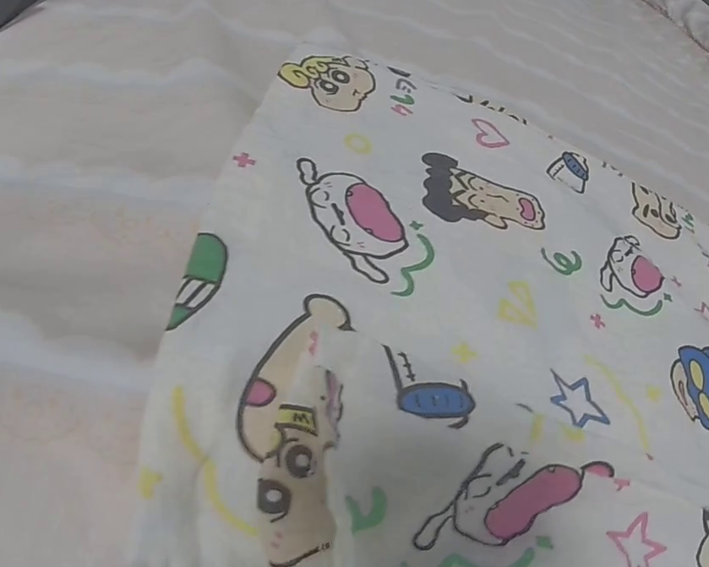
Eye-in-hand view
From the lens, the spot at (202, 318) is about 4.7in away.
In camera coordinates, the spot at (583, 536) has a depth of 4.1in.
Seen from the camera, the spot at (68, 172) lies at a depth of 6.0in.
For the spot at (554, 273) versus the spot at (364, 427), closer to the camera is the spot at (364, 427).
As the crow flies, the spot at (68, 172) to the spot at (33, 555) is 5.4in.
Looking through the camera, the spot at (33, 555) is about 3.1in away.
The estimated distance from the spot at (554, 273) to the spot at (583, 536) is 4.3in.
